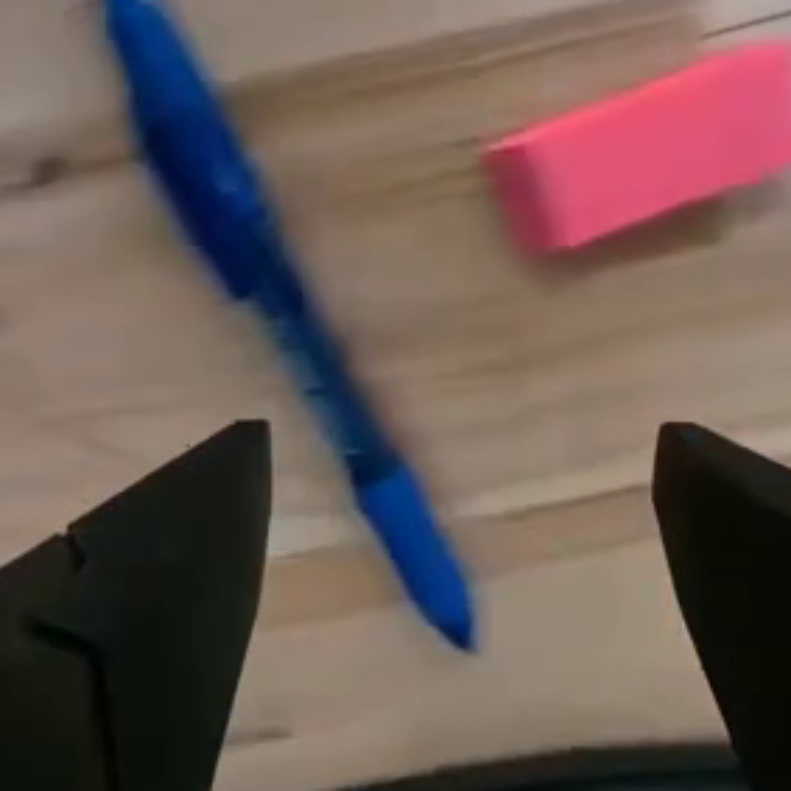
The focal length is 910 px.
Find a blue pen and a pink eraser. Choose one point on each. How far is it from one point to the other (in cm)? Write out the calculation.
Blue pen: at (244, 258), depth: about 16.1 cm
Pink eraser: at (649, 141), depth: about 15.5 cm
Offset in the image plane: about 7.3 cm
Depth offset = 16.1 - 15.5 = 0.6 cm
Straight-line distance = sqrt(offset in the image plane^2 + depth offset^2) = sqrt(7.3^2 + 0.6^2) = 7.3 cm
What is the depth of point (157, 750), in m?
0.07
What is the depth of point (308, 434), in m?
0.18
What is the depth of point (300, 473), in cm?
18.3
